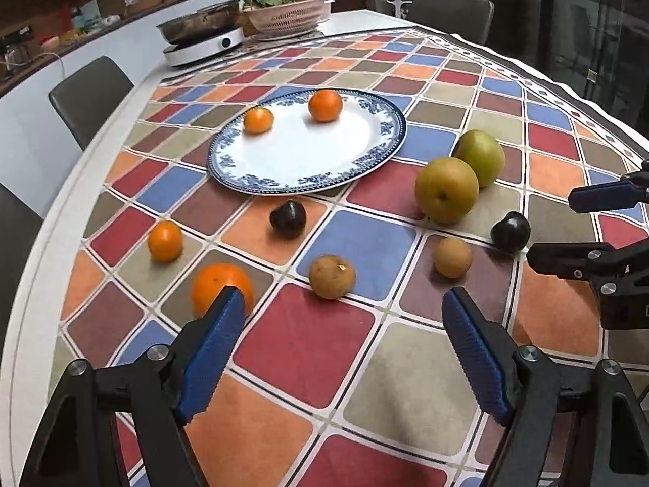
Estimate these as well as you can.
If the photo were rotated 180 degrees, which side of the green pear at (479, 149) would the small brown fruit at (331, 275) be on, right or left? Right.
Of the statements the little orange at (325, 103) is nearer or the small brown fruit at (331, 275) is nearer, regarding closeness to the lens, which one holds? The small brown fruit is nearer.
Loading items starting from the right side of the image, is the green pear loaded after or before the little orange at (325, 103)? Before.
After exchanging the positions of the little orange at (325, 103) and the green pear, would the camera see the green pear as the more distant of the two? Yes.
